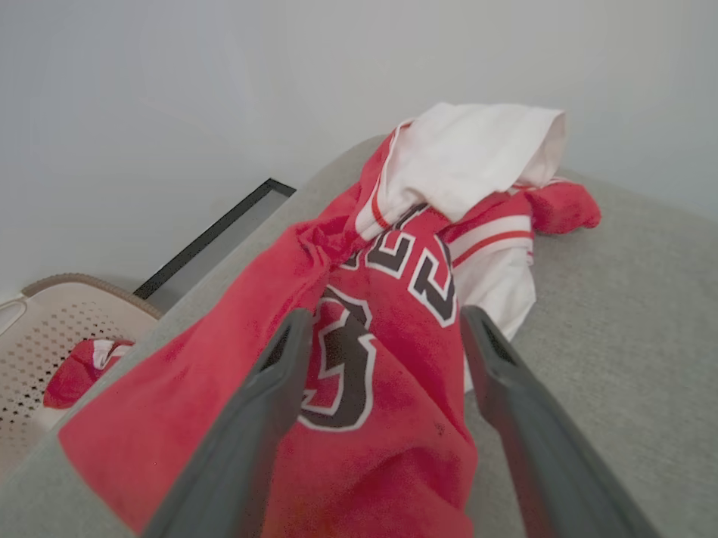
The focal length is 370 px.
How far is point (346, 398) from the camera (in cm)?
12.8
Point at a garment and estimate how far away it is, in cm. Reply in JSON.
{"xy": [375, 452], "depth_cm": 11.7}
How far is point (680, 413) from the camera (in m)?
0.165
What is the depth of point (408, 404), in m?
0.127
